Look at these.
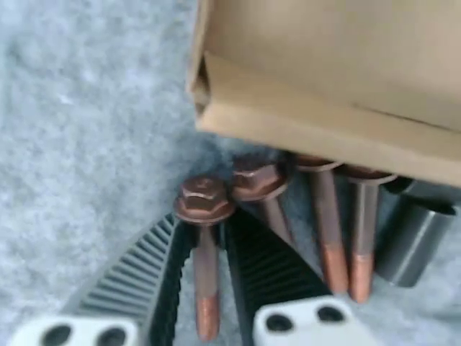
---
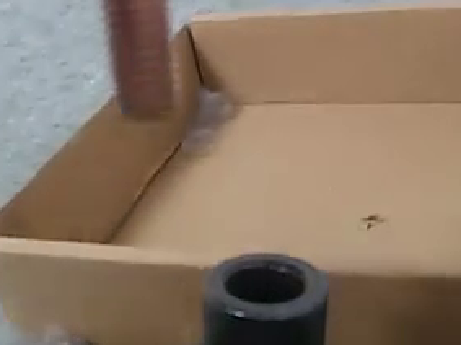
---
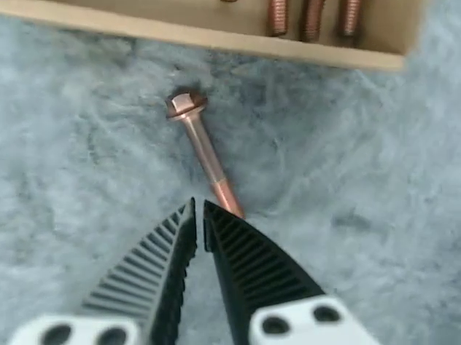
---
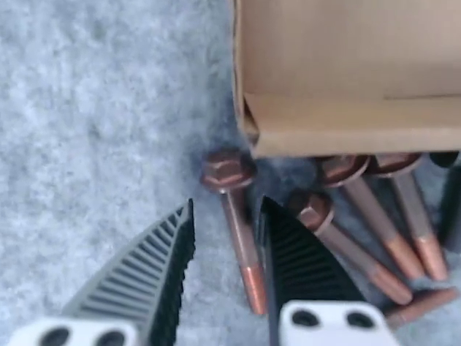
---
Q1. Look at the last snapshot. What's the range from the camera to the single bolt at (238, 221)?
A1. About 12.0 centimeters

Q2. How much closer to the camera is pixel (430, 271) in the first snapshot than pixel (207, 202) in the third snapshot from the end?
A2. 13.1 centimeters

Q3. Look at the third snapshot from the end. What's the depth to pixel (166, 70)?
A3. About 9.8 centimeters

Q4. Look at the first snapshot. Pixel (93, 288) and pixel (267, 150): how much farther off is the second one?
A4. About 2.3 centimeters

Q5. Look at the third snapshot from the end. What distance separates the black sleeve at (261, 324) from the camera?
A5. About 9.7 centimeters

